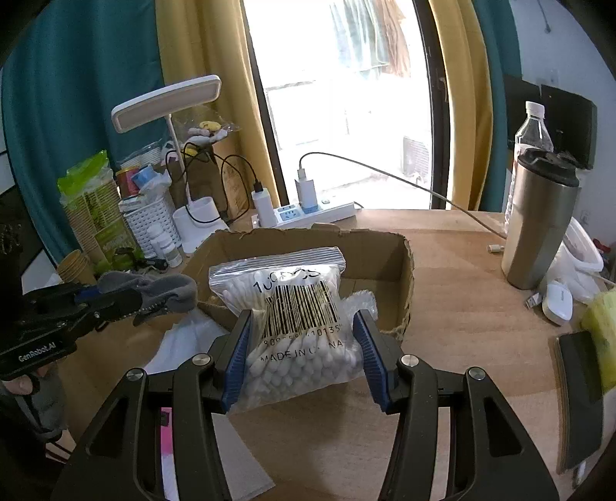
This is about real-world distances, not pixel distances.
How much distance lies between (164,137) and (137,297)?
55.7 centimetres

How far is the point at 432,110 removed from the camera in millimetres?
843

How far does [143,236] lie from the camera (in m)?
0.41

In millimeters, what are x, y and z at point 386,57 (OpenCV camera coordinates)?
(516, -1224, 1055)

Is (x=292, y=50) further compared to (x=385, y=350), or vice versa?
(x=292, y=50)

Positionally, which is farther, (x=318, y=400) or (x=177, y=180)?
(x=177, y=180)

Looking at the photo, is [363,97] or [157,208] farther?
[363,97]

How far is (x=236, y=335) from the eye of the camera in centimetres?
9.5

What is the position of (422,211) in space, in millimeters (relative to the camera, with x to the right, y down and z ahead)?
(222, -75, 403)

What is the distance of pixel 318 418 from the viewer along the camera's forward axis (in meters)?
0.17

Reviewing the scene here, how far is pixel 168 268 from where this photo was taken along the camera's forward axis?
404 mm

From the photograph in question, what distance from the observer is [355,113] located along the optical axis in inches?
59.96

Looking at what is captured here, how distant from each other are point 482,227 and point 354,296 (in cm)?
29.7

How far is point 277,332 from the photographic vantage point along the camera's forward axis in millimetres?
101

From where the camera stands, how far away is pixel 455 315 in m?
0.22

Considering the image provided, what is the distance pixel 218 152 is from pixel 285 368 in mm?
462

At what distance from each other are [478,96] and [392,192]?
1.40m

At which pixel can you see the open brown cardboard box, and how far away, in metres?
(389, 254), 0.260 metres
